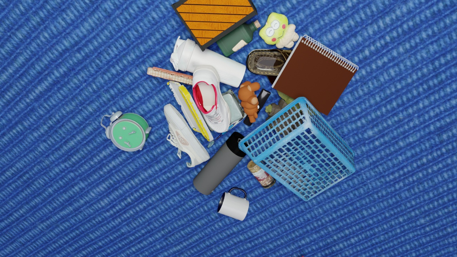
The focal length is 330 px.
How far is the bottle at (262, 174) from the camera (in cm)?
116.5
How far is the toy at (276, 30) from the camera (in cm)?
95.6
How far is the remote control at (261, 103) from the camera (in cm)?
107.9
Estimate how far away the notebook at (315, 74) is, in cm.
96.3
